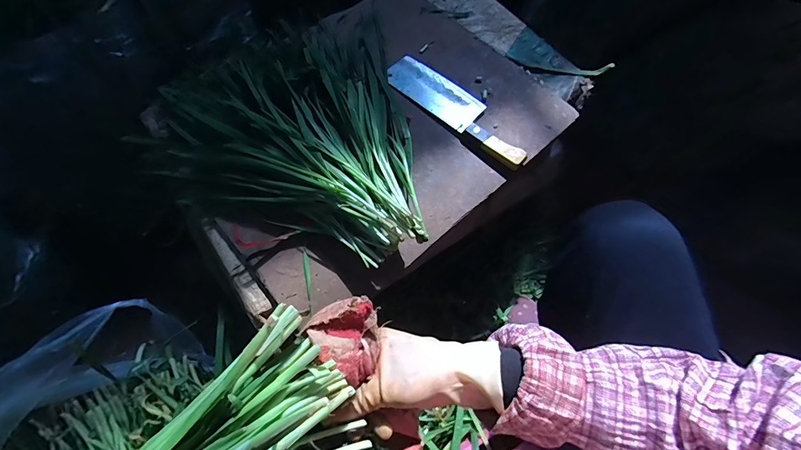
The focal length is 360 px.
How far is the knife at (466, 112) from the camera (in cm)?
56.2
